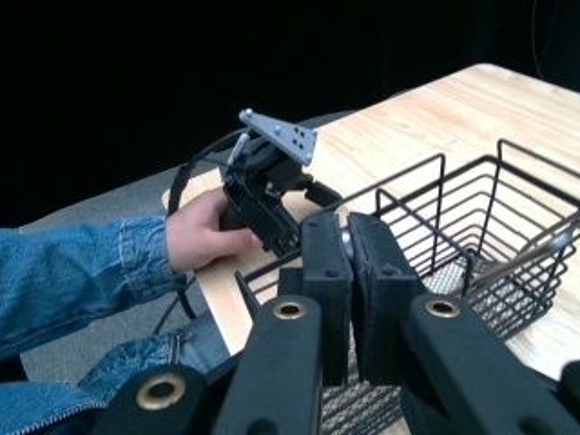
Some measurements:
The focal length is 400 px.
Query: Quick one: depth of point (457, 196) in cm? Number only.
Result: 43.0
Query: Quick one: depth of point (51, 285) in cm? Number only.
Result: 36.1
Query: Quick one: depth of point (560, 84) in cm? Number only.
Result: 142.5
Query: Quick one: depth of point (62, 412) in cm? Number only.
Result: 26.3
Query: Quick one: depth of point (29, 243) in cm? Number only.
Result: 36.1
